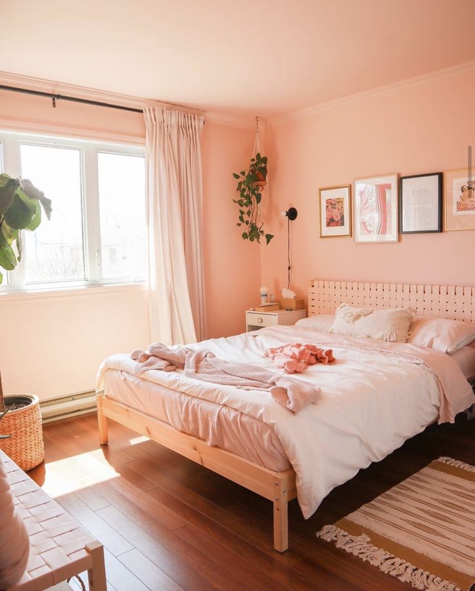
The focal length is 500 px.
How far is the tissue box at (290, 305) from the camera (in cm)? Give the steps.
Edges: (279, 304), (305, 305)
Physical size ~ 26.1 cm
Apparent size = sqrt((305 - 279)**2 + (305 - 304)**2) = 26 px
Distance = focal length * physical size / apparent size = 500 * 26.1 / 26 = 501.9 cm
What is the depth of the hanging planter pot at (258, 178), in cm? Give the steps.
Edges: (260, 166), (260, 187)
Physical size ~ 21.5 cm
Apparent size = 187 - 166 = 21 px
Distance = focal length * physical size / apparent size = 500 * 21.5 / 21 = 511.9 cm
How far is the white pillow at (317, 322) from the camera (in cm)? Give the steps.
Edges: (295, 323), (333, 323)
Physical size ~ 32.6 cm
Apparent size = 333 - 295 = 38 px
Distance = focal length * physical size / apparent size = 500 * 32.6 / 38 = 428.9 cm
